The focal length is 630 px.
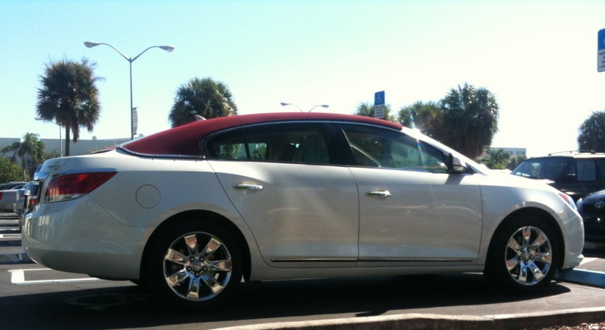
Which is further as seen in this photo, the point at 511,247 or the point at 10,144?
the point at 10,144

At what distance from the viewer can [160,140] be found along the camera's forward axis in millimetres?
4988

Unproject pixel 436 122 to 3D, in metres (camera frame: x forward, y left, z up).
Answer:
(35.34, -7.45, 2.37)

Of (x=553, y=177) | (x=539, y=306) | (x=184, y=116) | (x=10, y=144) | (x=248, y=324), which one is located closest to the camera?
(x=248, y=324)

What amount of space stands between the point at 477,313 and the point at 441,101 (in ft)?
103

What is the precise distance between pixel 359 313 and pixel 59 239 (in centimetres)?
226

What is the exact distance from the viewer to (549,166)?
41.8 feet

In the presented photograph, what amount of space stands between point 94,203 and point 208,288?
1.04 m

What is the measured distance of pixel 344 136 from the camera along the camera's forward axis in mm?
5395

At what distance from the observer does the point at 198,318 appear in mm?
4605

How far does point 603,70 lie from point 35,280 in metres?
8.66

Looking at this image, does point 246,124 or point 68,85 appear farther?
point 68,85

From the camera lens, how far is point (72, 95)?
109 ft

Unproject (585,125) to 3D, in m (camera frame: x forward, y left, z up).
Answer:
(55.94, -24.97, 3.49)

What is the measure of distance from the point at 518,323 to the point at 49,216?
338 cm

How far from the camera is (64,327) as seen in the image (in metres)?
4.34

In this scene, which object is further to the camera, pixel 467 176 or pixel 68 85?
pixel 68 85

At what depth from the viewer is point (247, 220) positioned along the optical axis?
4836 mm

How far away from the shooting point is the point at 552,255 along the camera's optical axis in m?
5.73

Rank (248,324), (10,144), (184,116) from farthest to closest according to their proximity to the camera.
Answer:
(10,144), (184,116), (248,324)

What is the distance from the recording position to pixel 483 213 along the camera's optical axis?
551cm

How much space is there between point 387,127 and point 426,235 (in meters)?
1.00

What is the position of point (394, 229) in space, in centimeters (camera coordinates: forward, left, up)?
(521, -75, -53)
